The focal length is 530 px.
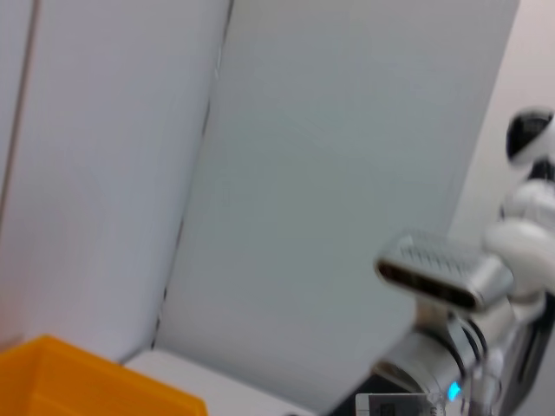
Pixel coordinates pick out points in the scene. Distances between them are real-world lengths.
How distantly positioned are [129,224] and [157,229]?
0.09 m

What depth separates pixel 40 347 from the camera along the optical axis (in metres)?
0.54

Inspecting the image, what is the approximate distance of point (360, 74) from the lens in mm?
744

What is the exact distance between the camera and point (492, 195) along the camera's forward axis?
2379 mm

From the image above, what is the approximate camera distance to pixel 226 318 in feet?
2.82

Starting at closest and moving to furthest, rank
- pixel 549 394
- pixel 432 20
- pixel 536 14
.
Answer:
pixel 432 20 < pixel 549 394 < pixel 536 14

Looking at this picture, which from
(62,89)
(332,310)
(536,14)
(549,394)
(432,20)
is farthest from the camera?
(536,14)

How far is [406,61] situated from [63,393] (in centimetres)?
58.3

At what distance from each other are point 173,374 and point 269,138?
0.37 meters

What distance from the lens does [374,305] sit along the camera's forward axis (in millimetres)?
792

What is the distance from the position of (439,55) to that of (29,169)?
20.83 inches

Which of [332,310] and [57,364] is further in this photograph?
[332,310]

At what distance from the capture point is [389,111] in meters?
0.74

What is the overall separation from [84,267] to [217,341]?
0.31 meters

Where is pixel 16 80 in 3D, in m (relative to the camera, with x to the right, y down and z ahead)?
(-0.212, -0.108, 0.443)

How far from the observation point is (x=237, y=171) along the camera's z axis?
82.4cm

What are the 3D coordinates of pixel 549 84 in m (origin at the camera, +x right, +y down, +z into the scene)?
(1.185, -0.537, 2.275)

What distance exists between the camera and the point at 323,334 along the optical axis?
0.82m

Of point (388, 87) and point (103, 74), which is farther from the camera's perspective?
point (388, 87)

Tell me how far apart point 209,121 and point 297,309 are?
1.064 ft

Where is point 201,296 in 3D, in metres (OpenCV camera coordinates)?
(-0.115, 0.143, 0.870)

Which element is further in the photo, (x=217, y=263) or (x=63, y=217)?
(x=217, y=263)

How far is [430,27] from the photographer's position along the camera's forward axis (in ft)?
2.34
